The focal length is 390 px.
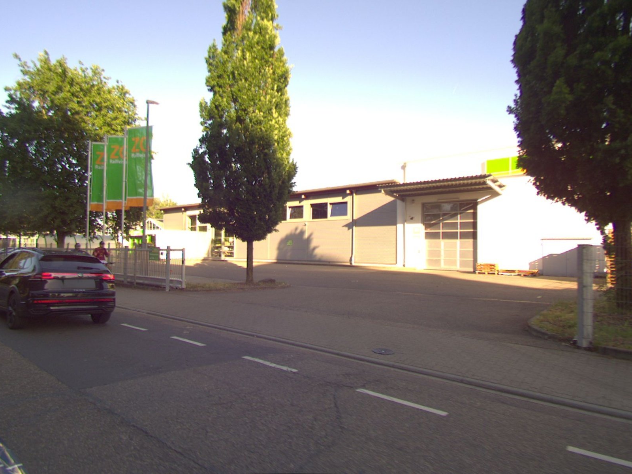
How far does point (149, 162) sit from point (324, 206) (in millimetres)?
23432

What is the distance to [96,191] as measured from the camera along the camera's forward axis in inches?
792

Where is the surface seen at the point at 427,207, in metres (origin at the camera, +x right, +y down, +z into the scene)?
(8.29, -2.14, 29.92)

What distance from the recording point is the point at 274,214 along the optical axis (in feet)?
54.3

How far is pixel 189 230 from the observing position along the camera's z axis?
49739mm

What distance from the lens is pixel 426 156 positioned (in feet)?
97.6

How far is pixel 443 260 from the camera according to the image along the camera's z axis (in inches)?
1144

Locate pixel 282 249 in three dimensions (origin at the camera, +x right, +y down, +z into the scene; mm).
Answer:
(-3360, 1235, 38805)

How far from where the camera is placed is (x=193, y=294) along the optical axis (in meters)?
12.5

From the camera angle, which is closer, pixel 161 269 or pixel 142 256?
pixel 161 269

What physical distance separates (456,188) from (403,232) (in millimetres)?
5042

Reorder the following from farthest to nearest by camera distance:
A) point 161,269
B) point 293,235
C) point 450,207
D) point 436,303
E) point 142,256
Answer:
point 293,235
point 450,207
point 142,256
point 161,269
point 436,303

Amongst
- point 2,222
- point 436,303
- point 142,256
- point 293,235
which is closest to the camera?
point 436,303

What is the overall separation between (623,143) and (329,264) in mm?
26054

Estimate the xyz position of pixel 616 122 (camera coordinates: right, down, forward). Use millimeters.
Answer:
(5855, -2180, 8012)

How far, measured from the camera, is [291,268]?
97.4 feet

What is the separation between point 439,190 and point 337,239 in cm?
986

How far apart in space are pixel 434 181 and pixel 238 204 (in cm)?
1507

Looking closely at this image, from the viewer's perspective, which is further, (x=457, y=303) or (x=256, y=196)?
(x=256, y=196)

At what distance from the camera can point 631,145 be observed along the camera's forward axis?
25.3 feet

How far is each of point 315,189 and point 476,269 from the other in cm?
1553

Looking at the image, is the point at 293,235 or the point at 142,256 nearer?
the point at 142,256

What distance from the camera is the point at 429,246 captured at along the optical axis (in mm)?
29741
